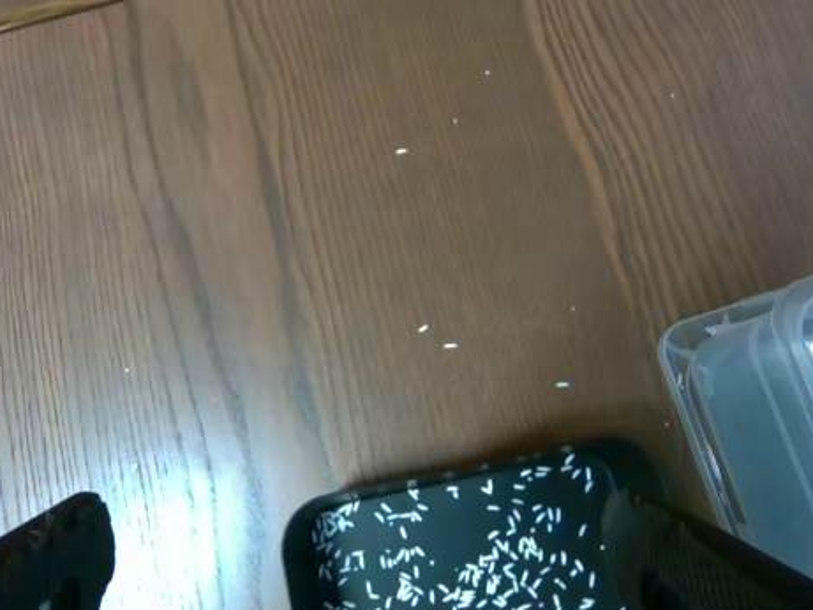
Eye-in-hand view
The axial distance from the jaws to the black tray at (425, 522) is 160 millimetres.
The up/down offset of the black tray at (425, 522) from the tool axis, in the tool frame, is 165 millimetres down.
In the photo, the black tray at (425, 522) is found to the right of the gripper.
